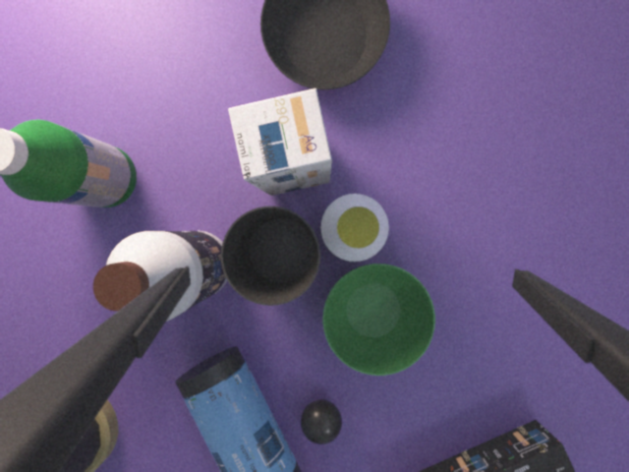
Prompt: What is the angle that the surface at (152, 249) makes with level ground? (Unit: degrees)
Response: 58

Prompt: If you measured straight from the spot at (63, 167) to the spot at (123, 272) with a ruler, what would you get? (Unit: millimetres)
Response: 116

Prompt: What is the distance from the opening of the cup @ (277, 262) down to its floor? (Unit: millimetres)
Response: 81

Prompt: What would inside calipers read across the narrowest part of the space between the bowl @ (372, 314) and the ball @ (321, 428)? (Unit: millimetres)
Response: 48

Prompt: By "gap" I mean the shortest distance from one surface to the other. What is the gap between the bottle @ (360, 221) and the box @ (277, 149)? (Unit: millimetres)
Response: 22

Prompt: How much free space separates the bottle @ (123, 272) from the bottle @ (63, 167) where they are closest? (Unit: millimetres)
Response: 62

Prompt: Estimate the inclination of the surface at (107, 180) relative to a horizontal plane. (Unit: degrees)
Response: 90

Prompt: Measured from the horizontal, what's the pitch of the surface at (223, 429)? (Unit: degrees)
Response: 2

